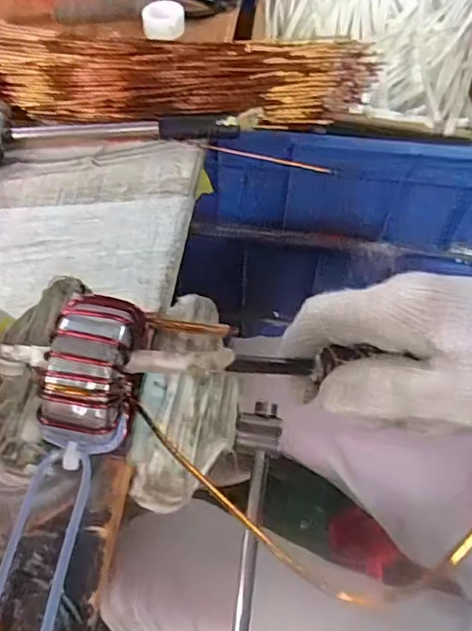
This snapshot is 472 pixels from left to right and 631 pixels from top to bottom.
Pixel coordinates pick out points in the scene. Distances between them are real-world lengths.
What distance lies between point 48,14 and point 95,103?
20.4 cm

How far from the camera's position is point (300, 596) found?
475 millimetres

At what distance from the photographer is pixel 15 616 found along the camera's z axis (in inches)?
13.16

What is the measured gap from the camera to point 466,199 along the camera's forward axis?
73.0 cm

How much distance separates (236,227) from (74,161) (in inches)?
13.22

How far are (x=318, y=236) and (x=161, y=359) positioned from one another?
59.8 cm

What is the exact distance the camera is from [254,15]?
0.72m

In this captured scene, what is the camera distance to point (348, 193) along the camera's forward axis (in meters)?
0.74

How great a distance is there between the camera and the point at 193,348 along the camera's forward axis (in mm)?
292

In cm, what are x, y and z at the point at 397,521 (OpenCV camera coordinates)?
(14.0, 17.8, 52.5)

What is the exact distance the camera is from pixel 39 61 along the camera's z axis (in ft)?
1.80

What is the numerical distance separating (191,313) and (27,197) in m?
0.29

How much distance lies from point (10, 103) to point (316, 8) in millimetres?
461

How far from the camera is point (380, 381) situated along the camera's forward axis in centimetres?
25.7

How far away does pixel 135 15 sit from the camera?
2.116ft

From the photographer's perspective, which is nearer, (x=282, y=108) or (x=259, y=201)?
(x=282, y=108)

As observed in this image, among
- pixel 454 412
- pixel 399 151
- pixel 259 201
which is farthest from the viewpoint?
pixel 259 201

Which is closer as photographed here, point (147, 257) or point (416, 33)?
point (147, 257)

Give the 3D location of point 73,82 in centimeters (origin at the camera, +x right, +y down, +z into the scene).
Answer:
(-16.8, -24.0, 54.7)

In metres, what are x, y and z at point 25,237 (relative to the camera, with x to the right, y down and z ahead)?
(-0.185, -0.069, 0.472)

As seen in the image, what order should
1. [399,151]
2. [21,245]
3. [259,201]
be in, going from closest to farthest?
1. [21,245]
2. [399,151]
3. [259,201]

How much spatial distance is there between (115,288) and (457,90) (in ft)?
1.90

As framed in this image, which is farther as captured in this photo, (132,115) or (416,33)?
(416,33)
